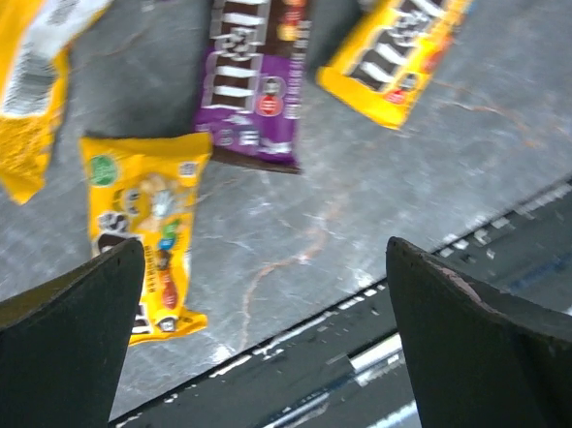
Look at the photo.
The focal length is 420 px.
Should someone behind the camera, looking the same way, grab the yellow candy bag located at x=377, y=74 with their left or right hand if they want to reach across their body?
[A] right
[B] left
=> [B]
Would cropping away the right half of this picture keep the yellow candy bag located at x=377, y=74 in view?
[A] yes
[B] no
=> [B]
